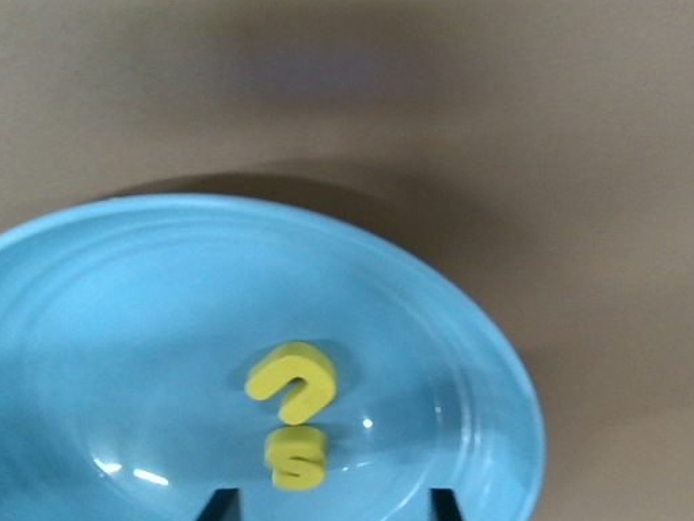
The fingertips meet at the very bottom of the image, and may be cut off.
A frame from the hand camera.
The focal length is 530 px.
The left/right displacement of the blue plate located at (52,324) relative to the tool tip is 8.3 cm to the left.
